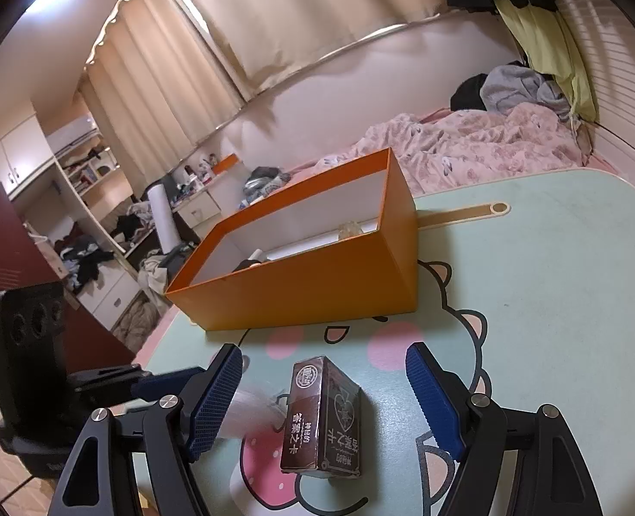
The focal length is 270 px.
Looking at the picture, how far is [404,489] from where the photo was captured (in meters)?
0.079

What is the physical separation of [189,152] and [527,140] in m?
1.968

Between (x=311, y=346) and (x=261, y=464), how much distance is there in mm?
93

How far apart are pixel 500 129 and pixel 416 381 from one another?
36.94 inches

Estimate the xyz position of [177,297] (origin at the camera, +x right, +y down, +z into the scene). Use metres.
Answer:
(-0.139, 0.037, 0.234)

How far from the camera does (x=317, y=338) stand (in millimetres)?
189

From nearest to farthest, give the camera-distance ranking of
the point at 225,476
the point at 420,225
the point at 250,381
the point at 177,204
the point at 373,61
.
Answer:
the point at 225,476 < the point at 250,381 < the point at 420,225 < the point at 373,61 < the point at 177,204

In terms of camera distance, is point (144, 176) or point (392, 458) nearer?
point (392, 458)

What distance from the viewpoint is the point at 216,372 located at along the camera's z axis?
0.085 m

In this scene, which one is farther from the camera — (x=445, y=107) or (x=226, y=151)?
(x=226, y=151)

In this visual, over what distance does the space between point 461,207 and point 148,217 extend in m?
2.338

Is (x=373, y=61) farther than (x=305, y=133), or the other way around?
(x=305, y=133)

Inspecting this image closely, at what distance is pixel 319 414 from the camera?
9.6cm

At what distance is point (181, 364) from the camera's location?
25.4cm

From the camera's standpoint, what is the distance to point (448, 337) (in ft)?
0.432

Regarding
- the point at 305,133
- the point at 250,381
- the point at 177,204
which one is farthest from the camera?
the point at 177,204

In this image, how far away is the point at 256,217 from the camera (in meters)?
0.306

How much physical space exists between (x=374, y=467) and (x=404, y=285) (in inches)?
3.99

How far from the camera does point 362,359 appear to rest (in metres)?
0.153

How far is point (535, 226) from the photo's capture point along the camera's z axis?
0.148m

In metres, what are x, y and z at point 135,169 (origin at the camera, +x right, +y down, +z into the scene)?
(-1.572, -0.797, 1.811)

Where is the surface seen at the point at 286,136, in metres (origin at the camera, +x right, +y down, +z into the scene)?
(-0.194, -0.754, 1.520)

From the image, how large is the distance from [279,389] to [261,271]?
84mm
